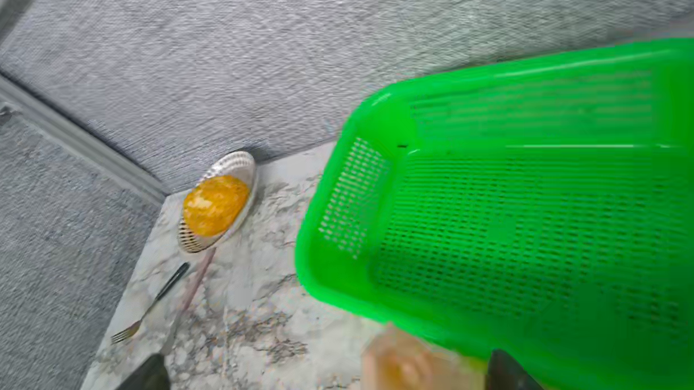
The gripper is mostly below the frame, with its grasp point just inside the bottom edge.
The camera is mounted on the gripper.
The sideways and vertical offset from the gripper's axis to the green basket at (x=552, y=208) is 22.5cm right and 12.6cm down.
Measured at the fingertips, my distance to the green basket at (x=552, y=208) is 37.0cm.
